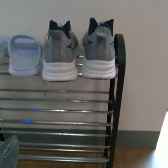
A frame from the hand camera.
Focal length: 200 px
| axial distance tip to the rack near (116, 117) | 13.3in |
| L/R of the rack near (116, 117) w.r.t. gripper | Right |
